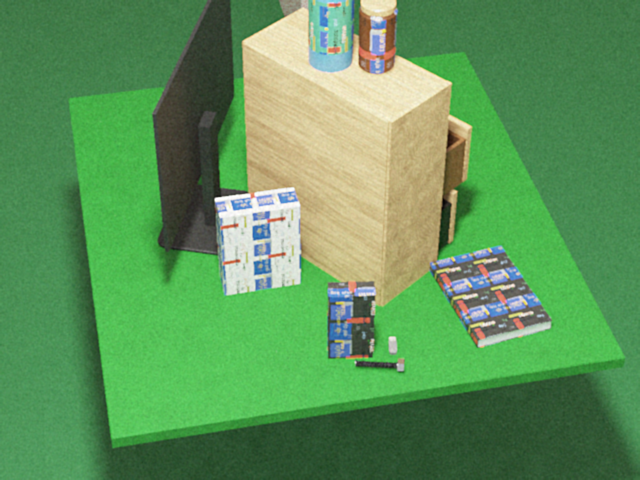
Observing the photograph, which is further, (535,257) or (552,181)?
(552,181)

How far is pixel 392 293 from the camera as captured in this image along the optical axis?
2807mm

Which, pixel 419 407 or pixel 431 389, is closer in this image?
pixel 431 389

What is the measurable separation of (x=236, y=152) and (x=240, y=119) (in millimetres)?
131

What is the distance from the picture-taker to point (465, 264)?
286.4cm

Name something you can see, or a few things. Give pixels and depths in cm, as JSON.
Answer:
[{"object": "jar", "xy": [377, 35], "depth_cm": 254.3}, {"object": "book", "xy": [490, 296], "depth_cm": 279.1}]

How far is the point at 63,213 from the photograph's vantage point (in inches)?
157.09

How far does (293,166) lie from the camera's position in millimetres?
2773

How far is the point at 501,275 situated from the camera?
283.9 cm

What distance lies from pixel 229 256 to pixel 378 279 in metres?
0.306

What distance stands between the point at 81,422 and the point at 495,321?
118.6cm

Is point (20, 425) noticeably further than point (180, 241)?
Yes

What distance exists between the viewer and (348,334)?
8.674ft

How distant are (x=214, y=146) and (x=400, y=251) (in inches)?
18.02

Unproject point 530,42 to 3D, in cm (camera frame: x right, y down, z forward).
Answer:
(72.8, -68.3, 468.7)

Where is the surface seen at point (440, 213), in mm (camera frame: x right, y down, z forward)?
(249, -55, 2800)

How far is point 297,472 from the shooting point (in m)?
3.269

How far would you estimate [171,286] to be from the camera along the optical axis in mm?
2843
